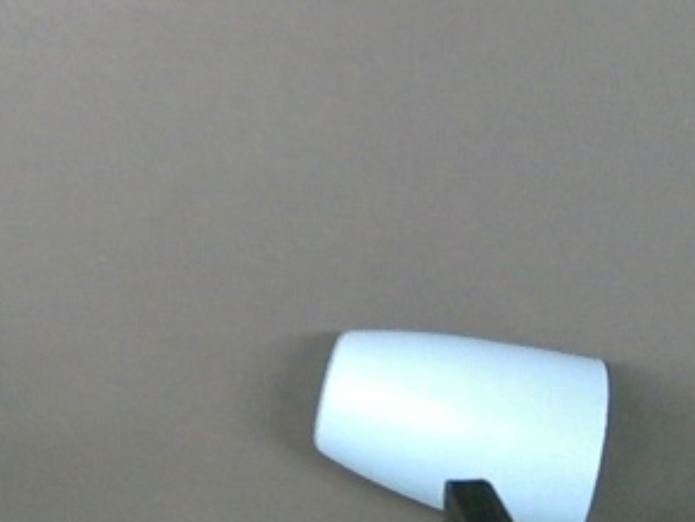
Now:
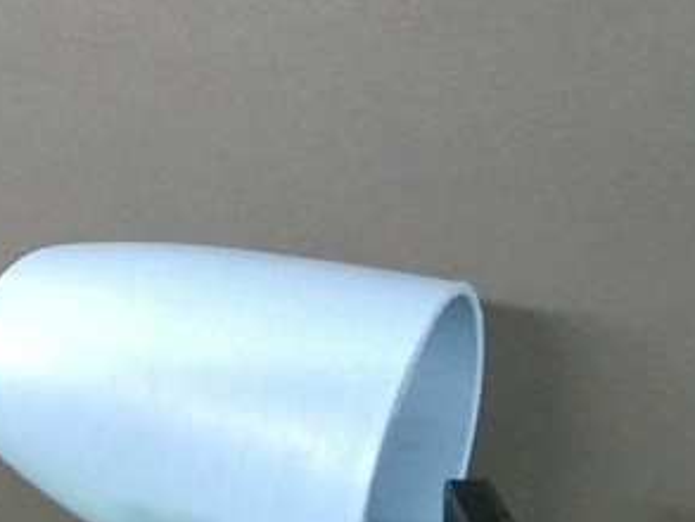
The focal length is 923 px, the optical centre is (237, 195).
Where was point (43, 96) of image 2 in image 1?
[309, 223]
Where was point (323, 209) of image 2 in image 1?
[503, 303]
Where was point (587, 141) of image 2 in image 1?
[658, 273]
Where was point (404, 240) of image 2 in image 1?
[552, 323]
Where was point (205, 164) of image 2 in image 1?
[426, 273]
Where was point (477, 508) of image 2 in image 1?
on the gripper
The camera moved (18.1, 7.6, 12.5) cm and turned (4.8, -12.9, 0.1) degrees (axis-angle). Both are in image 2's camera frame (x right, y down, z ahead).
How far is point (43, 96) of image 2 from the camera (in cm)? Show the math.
Match in image 1: (309, 223)
Lens distortion: small
With the camera's turn undone = (309, 223) rotated by (-4.8, 12.9, -0.1) degrees = (527, 304)
Disparity in x = 527 - 43 = 484 px
Pixels from centre = 527 - 237 = 290 px
Depth = (focal length * move right - pixels from centre * move ahead) / disparity = (923 * 18.1 - 290 * 12.5) / 484 = (16706.3 - 3625) / 484 = 13081.3 / 484 = 27.0 cm
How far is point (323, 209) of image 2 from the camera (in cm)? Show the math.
Match in image 1: (503, 303)
Lens distortion: small
With the camera's turn undone = (503, 303) rotated by (-4.8, 12.9, -0.1) degrees = (754, 397)
Disparity in x = 754 - 323 = 431 px
Pixels from centre = 754 - 237 = 517 px
Depth = (focal length * move right - pixels from centre * move ahead) / disparity = (923 * 18.1 - 517 * 12.5) / 431 = (16706.3 - 6462.5) / 431 = 10243.8 / 431 = 23.8 cm
